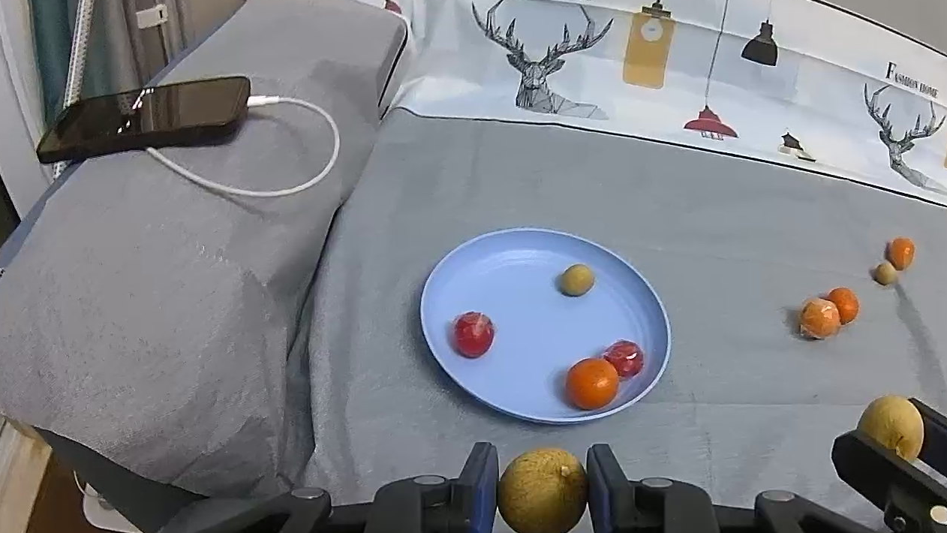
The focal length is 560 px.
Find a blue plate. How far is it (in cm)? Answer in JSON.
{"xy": [486, 278], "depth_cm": 47.2}
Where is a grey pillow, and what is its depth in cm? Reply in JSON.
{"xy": [155, 242], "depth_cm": 25.3}
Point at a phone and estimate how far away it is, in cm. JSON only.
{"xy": [148, 116], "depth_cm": 28.8}
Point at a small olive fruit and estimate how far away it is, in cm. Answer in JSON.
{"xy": [884, 271], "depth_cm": 57.4}
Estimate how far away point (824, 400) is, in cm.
45.0
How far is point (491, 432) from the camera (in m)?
0.384
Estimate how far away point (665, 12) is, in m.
0.674
